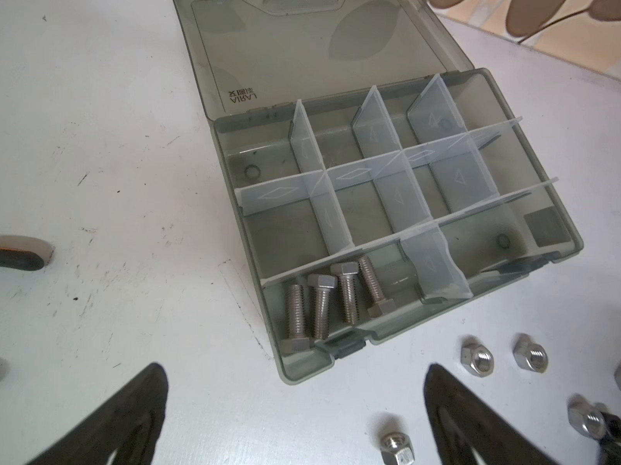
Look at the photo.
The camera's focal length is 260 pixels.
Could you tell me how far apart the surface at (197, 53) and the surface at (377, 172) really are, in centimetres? 21.3
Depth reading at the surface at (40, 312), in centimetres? 18.7
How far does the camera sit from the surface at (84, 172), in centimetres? 21.9
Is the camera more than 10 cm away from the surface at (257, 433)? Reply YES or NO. YES
